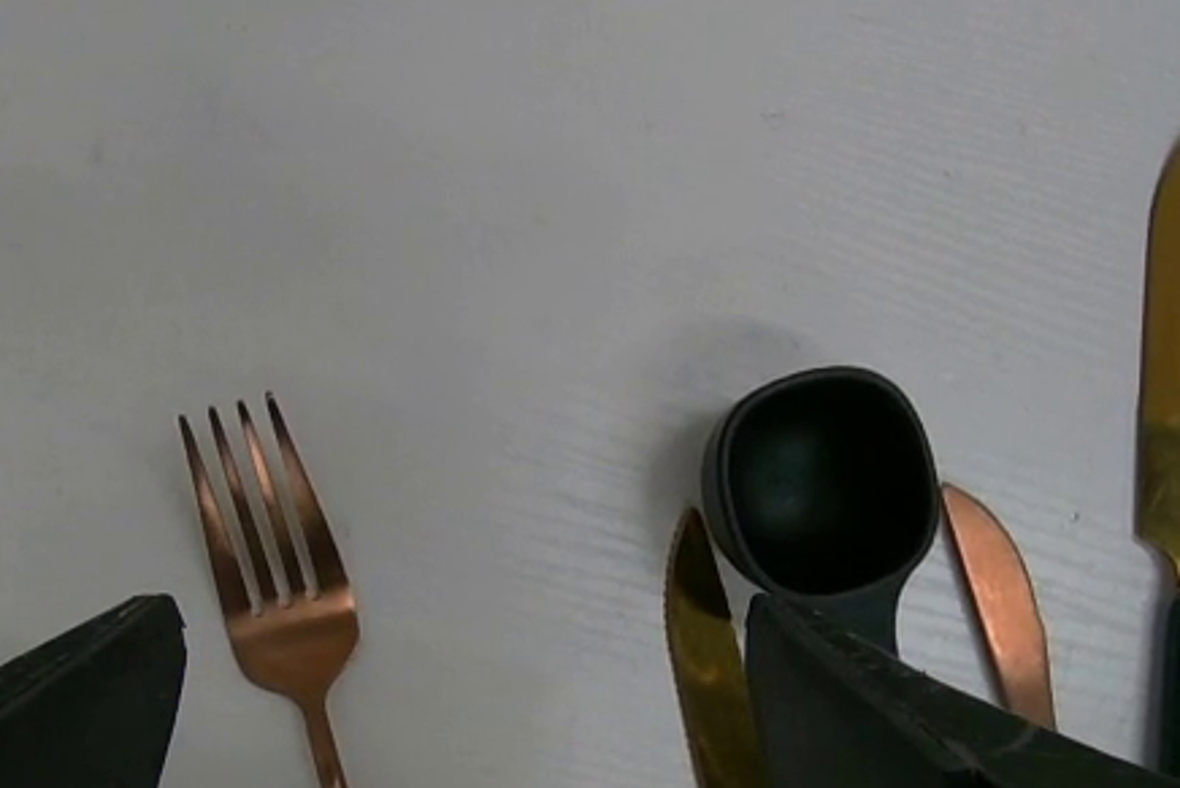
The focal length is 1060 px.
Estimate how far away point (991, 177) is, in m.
0.251
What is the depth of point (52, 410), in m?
0.225
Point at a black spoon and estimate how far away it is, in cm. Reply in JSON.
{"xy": [818, 472], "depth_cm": 22.3}
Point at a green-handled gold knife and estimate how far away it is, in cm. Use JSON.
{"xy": [1178, 380], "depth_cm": 24.6}
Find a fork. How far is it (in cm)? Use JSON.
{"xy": [293, 621], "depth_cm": 22.0}
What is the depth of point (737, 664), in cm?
22.8
